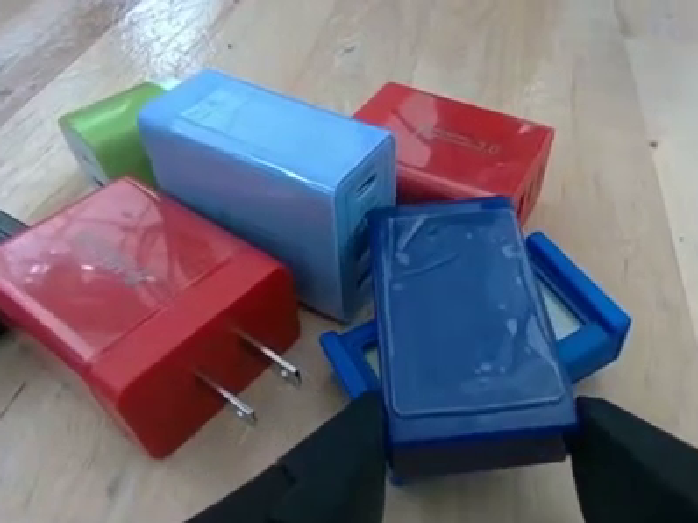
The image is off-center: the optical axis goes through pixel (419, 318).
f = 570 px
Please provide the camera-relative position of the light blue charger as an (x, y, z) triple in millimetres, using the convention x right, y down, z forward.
-32, -31, 122
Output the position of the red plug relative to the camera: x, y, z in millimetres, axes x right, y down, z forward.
-63, -6, 120
